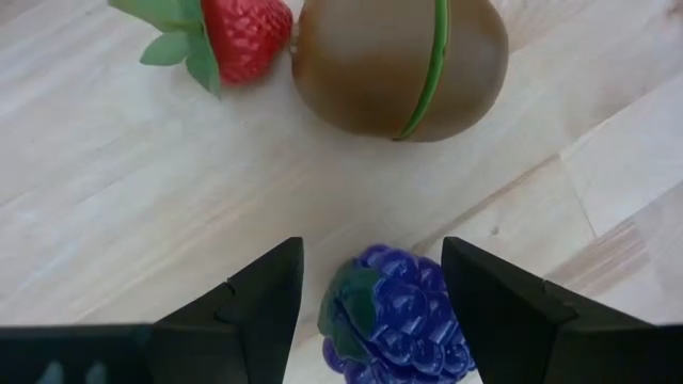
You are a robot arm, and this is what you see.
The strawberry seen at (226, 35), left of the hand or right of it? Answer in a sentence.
The strawberry seen at (226, 35) lies to the gripper's left.
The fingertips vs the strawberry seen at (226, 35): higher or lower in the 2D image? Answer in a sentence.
The fingertips are lower in the 2D image.
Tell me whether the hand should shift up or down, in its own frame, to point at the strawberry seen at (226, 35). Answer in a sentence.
For pointing at the strawberry seen at (226, 35), the required vertical shift in the gripper's frame is up.
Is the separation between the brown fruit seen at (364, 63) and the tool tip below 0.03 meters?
No.
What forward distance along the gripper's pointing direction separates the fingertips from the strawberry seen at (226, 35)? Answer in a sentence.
The remaining forward travel before the fingers are even with the strawberry seen at (226, 35) is 0.8 centimeters.
